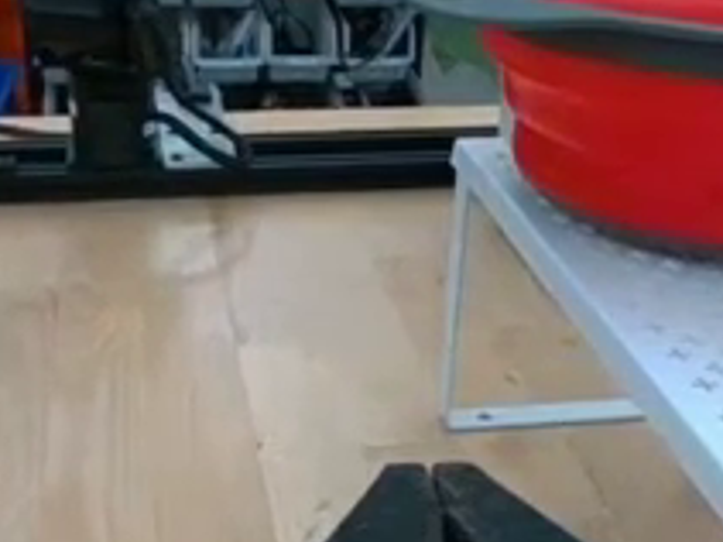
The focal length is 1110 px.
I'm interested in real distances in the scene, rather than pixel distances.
point-to-point distance the spot at pixel (83, 176)–the spot at pixel (118, 420):
282 mm
viewer distance to the spot at pixel (214, 358):
564 mm
deeper object, the spot at pixel (251, 368) vs the spot at pixel (83, 176):
the spot at pixel (83, 176)
the spot at pixel (118, 420) z distance from camera:
508 mm
